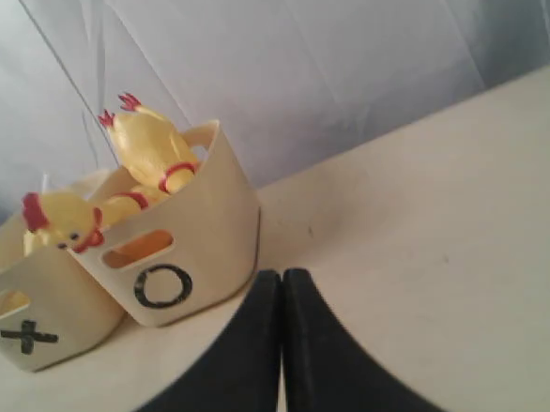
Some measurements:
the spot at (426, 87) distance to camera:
755mm.
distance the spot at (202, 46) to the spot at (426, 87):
375mm.
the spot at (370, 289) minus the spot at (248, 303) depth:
325mm.
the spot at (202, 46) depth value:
742mm.
